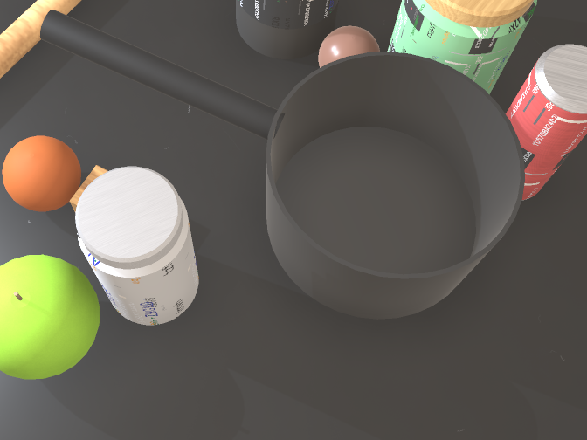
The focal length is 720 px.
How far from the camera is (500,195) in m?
0.510

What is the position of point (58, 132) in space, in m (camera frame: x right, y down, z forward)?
(-0.191, -0.072, 0.578)

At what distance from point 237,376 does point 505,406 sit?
0.188 metres

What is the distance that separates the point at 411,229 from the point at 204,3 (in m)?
0.277

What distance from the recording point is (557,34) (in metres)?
0.647

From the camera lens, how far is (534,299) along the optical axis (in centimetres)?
54.3

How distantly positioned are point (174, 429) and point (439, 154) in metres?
0.296

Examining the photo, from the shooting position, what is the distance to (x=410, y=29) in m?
0.515

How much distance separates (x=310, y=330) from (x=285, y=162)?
0.134m

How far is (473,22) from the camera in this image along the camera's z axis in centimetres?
47.8

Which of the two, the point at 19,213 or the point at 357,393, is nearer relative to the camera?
the point at 357,393

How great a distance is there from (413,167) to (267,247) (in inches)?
5.32

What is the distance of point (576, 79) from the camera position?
0.462 metres

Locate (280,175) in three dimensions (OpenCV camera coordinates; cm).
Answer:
(-1.0, -3.5, 56.9)

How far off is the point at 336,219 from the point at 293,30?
0.160 metres

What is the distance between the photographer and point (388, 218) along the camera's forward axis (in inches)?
22.01

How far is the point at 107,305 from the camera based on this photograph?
0.521 m

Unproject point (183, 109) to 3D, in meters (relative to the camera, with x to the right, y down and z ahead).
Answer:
(-0.091, -0.092, 0.594)

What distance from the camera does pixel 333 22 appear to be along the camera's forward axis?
615 millimetres
